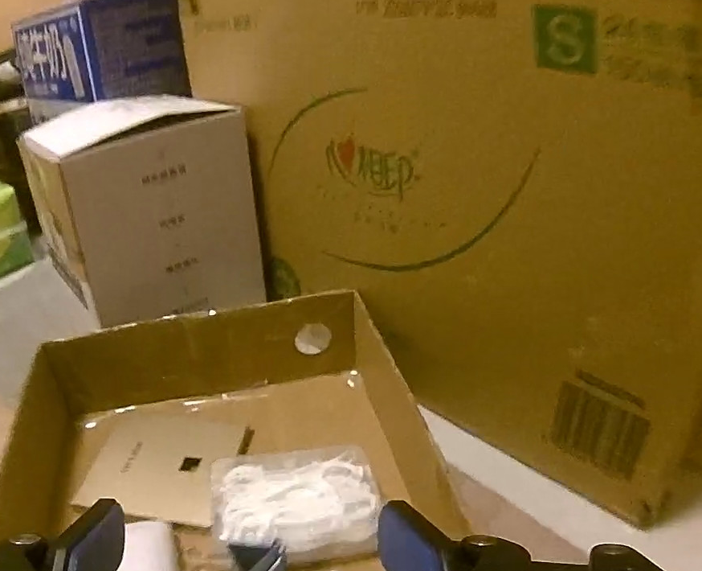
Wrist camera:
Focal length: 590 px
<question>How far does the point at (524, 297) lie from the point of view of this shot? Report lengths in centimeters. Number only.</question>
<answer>30</answer>
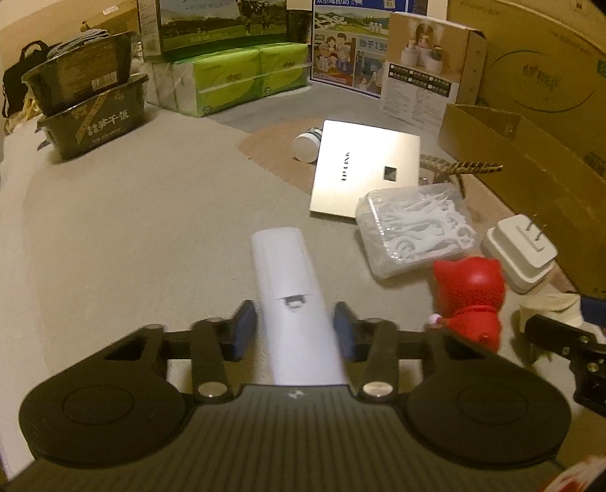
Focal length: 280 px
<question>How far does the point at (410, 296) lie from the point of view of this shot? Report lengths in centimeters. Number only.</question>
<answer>18</answer>
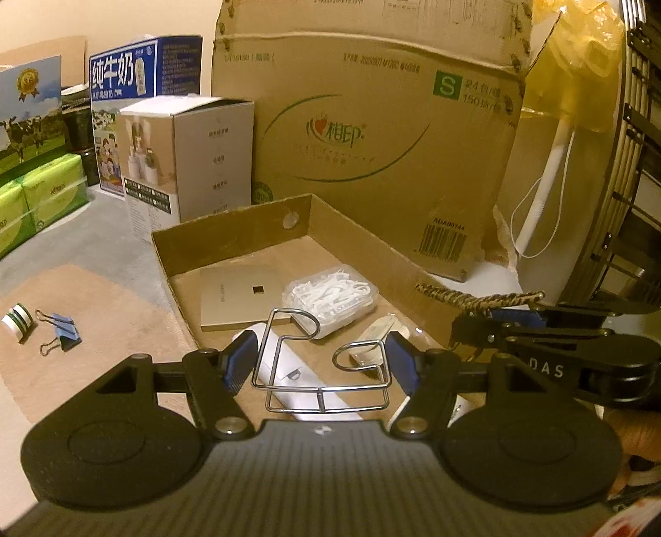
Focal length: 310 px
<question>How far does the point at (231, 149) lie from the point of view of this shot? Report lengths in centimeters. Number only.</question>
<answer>35</answer>
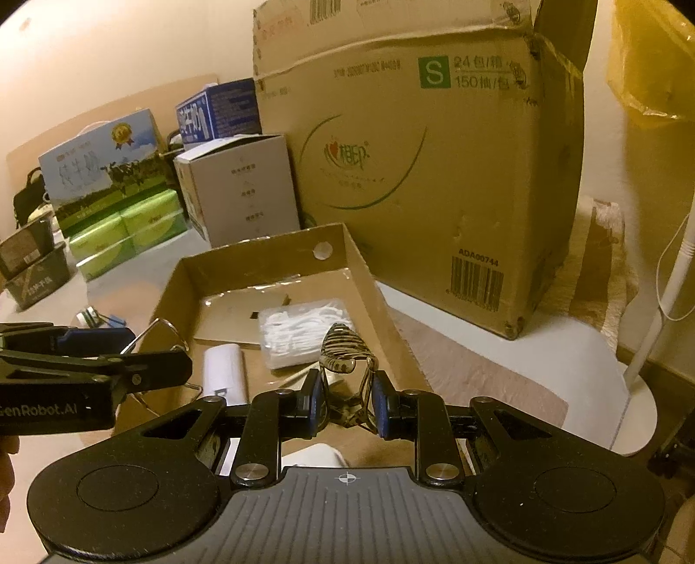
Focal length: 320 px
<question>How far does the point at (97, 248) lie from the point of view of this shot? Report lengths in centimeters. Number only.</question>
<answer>51</answer>
